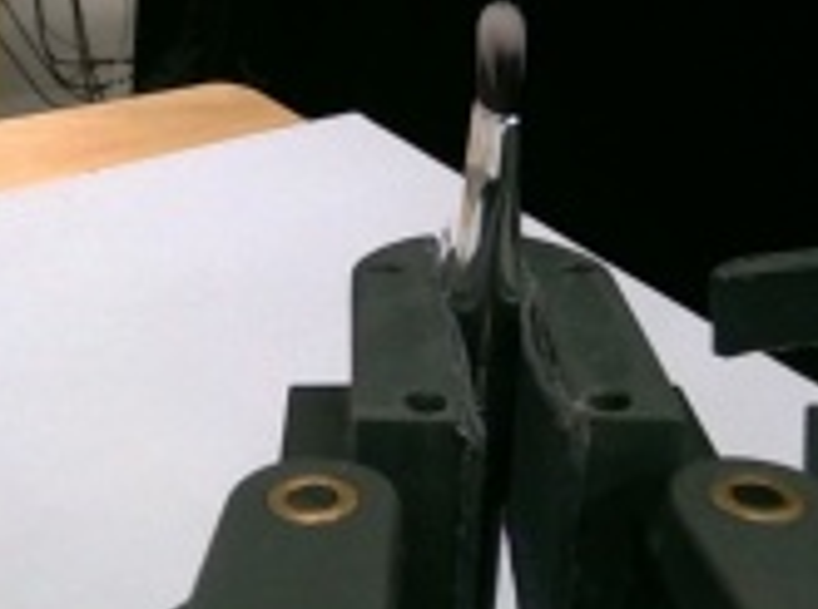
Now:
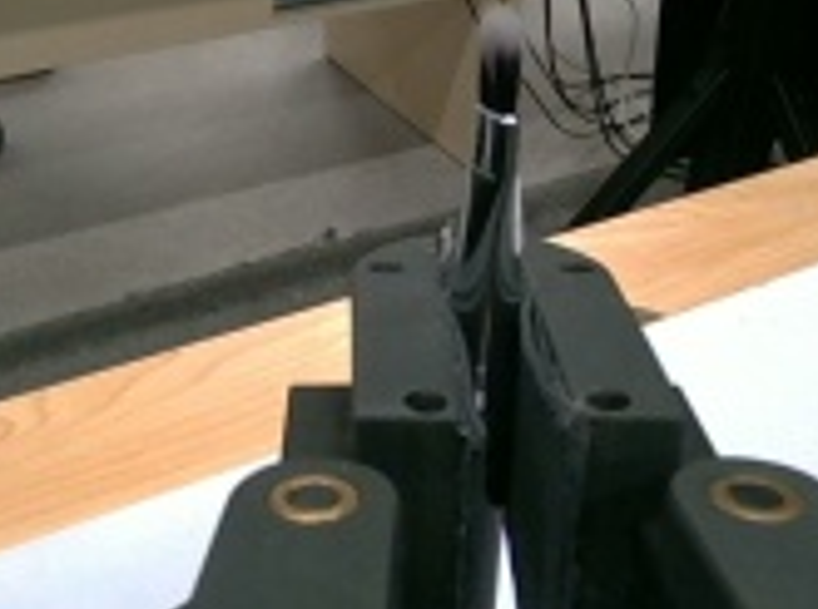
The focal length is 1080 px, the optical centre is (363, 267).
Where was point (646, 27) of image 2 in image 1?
[130, 11]
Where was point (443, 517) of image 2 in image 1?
on the gripper
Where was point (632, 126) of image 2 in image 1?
hidden
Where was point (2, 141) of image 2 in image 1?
out of view
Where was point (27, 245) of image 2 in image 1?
out of view
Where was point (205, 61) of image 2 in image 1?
out of view
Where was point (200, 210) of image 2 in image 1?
out of view
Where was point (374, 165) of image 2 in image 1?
out of view
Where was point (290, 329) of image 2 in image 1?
out of view
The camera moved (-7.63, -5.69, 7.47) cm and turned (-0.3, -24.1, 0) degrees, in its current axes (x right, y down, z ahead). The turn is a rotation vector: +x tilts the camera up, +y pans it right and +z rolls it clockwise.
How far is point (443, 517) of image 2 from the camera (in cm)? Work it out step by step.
Same point in image 1: it moves with the camera, so can't triangulate
Estimated depth ≈ 8.0 cm
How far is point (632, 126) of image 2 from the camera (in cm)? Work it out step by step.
Same point in image 1: hidden, so can't triangulate
Estimated depth ≈ 190.4 cm
